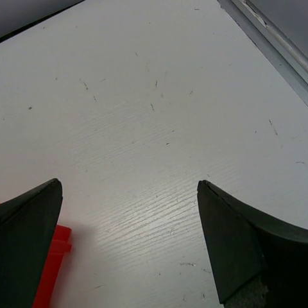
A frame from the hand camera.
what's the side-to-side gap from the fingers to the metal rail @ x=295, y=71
Right: 235mm.

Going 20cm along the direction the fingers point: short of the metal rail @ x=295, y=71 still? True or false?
True.

